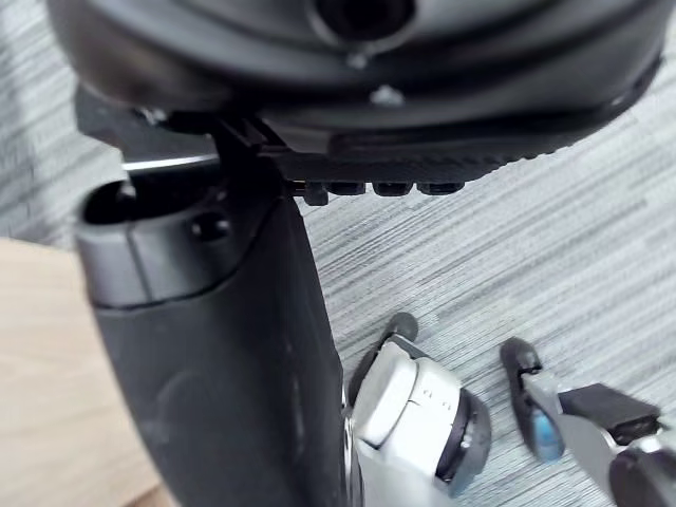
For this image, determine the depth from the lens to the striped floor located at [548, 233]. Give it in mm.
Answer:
approx. 583 mm
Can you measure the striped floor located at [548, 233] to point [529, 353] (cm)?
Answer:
approx. 22 cm
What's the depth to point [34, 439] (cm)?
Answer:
approx. 36 cm
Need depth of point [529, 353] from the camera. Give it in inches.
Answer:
approx. 21 in
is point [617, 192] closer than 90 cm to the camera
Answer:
yes
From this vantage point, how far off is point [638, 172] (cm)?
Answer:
approx. 57 cm
